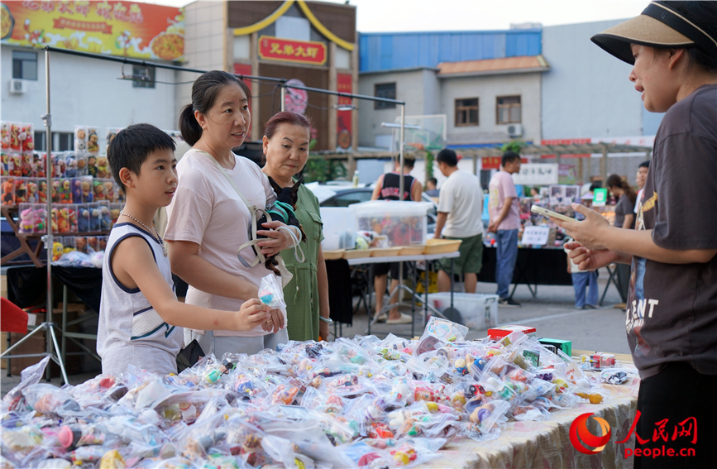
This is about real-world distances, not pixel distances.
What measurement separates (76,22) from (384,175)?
20.6 metres

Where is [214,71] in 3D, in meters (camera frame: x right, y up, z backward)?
(-0.56, 0.63, -2.57)

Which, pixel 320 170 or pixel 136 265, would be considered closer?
pixel 136 265

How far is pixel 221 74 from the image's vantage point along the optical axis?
2463 millimetres

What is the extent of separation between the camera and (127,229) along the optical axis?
81.1 inches

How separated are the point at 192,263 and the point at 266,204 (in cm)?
54

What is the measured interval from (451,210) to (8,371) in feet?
16.1

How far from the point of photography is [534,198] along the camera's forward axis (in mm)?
11539

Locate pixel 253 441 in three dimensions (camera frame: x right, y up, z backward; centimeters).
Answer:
(-23, -45, -145)

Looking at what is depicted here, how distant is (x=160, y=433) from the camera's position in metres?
1.50

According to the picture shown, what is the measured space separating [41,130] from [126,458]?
23.3 metres

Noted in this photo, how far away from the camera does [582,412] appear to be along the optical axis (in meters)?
2.00

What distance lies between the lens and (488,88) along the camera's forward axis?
97.5ft

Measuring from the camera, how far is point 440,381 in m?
1.96

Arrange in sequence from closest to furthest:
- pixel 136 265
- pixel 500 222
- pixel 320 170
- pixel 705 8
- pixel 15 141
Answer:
pixel 705 8
pixel 136 265
pixel 15 141
pixel 500 222
pixel 320 170

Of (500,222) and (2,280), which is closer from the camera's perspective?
(2,280)

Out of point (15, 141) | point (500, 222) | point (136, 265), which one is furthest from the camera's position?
point (500, 222)

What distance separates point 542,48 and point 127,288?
29279 mm

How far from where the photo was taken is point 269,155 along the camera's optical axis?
3.20 m

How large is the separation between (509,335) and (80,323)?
14.2 ft

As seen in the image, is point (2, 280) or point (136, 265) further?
point (2, 280)

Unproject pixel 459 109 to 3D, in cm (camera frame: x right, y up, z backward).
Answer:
(468, 579, -3064)

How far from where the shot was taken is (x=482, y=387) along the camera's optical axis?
1920 millimetres
